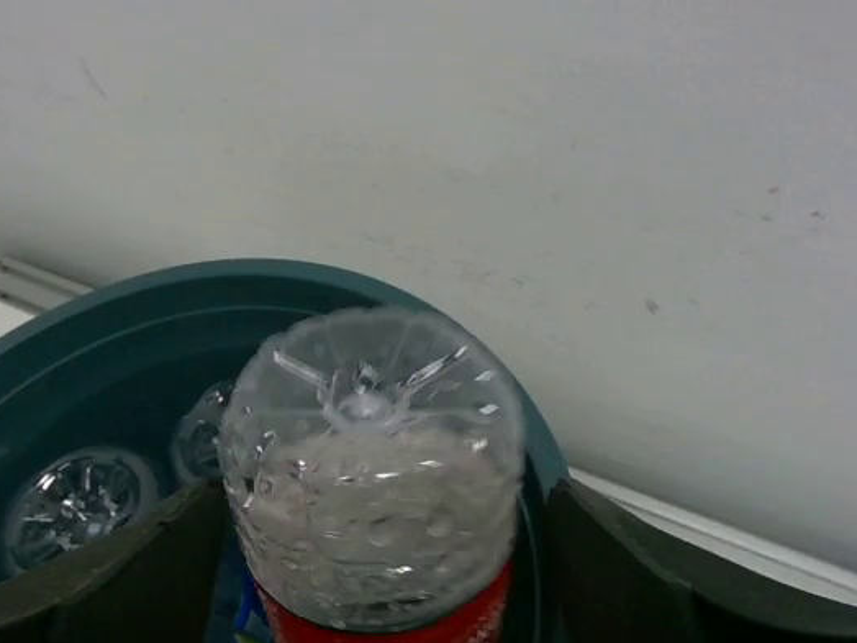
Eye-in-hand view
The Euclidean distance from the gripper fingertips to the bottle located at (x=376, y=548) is 4.6 cm.
